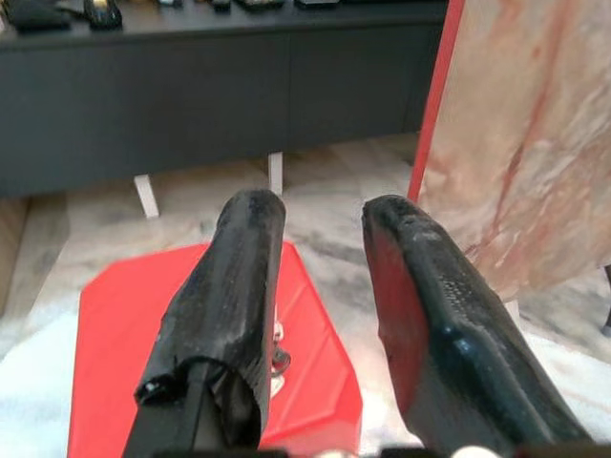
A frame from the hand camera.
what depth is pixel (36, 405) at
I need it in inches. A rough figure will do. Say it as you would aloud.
Thirty-one inches
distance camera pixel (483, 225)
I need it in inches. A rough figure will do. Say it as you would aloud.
Twenty-one inches
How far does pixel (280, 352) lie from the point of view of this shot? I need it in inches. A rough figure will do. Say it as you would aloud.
Fifteen inches
